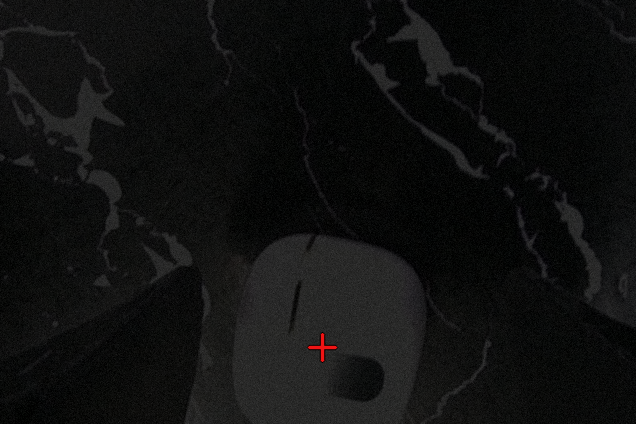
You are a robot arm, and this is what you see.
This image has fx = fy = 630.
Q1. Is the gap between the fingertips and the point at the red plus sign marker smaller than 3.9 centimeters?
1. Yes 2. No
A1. 1. Yes

